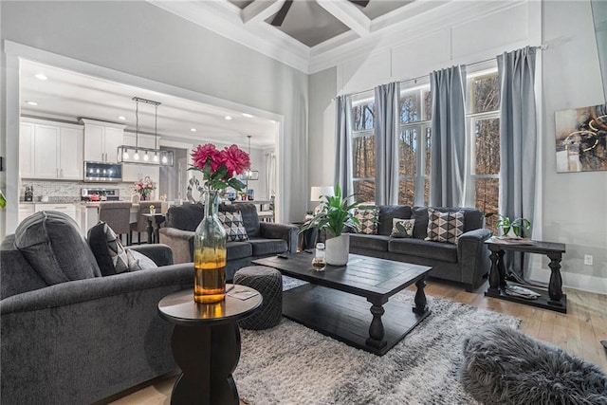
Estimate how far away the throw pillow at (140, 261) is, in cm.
198.3
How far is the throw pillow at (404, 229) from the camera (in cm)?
413.3
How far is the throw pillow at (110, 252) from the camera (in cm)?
173.7
